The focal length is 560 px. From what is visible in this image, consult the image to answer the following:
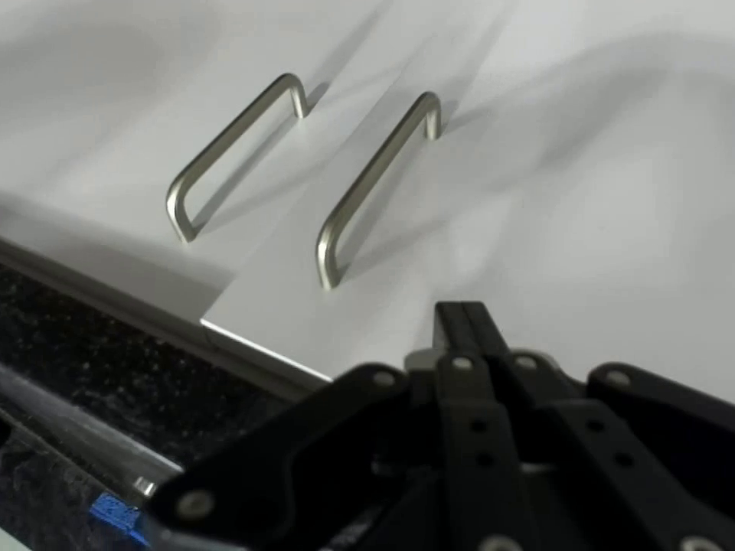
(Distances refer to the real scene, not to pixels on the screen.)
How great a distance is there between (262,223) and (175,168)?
6.8cm

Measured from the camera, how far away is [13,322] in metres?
0.22

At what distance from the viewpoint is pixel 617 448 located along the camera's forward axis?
0.09 m

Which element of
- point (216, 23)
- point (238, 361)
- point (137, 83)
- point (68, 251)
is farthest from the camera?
point (216, 23)

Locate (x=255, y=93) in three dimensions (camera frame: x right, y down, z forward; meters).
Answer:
(-0.065, -0.105, 0.325)

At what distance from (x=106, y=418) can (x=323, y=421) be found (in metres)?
0.12

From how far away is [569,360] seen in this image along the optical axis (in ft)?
0.65

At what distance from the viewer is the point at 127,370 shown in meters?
0.20

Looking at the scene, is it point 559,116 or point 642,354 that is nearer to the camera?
point 642,354

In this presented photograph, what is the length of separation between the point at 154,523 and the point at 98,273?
195 millimetres

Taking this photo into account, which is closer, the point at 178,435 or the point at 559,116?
the point at 178,435

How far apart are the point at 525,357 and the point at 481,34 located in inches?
10.18

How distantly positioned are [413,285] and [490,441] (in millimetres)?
130

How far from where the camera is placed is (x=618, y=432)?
97 millimetres

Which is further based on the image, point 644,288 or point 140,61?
point 140,61

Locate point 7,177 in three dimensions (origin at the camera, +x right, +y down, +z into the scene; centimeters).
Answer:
(-19.4, -5.3, 29.9)

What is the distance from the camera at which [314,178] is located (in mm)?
269

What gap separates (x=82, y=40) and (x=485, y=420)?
1.338 feet

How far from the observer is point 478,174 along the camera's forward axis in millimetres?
257

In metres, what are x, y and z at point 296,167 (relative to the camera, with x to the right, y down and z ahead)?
(-0.035, -0.054, 0.278)

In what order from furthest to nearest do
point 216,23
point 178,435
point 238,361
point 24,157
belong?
point 216,23 → point 24,157 → point 238,361 → point 178,435

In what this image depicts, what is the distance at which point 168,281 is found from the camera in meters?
0.24

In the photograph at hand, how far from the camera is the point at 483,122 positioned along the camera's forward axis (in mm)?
279
